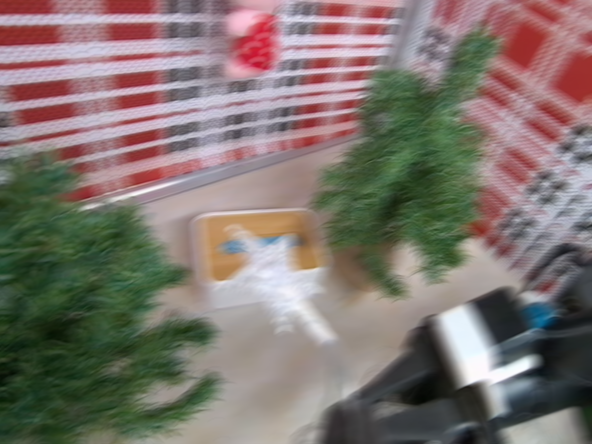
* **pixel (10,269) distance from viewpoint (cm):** 21.9
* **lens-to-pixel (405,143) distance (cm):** 43.6
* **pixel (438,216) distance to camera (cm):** 44.1
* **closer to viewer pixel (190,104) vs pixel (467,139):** pixel (467,139)
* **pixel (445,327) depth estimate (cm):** 19.5
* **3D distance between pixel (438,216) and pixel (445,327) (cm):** 27.2
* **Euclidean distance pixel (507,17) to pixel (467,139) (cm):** 36.0
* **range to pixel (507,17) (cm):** 63.6
